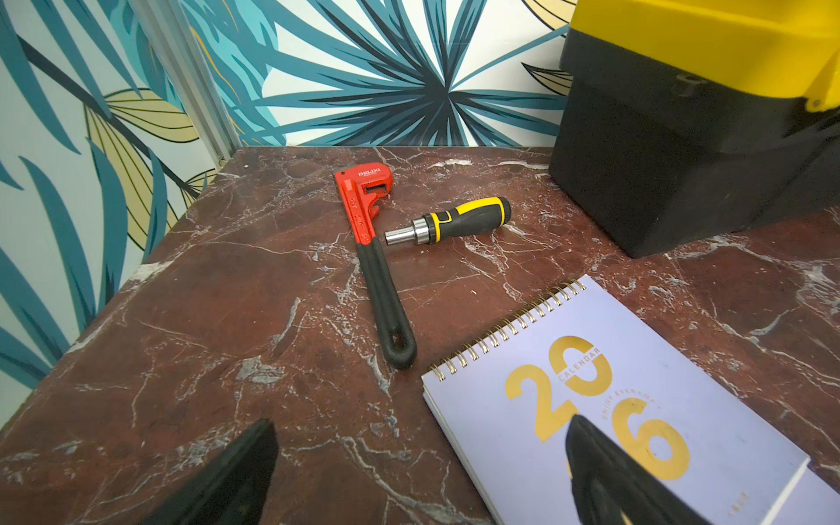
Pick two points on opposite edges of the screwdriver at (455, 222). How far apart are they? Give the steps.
Physical size ≈ 11.6 cm
Edge pixels: (385, 240), (510, 209)
Size in the image = √((510 - 385)² + (240 - 209)²) = 129 px
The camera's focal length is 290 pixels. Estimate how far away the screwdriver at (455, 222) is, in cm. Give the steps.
Depth = focal length × physical size / size in the image = 290 × 11.6 / 129 = 26.1 cm
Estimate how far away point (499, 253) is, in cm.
26.3
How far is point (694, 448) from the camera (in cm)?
15.5
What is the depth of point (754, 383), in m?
0.190
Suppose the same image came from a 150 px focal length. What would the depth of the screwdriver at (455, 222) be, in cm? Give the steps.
Depth = focal length × physical size / size in the image = 150 × 11.6 / 129 = 13.5 cm
